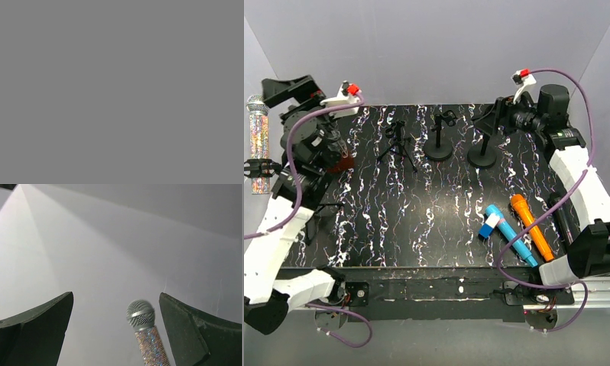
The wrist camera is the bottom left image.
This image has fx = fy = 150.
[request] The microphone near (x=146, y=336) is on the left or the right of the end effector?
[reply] right
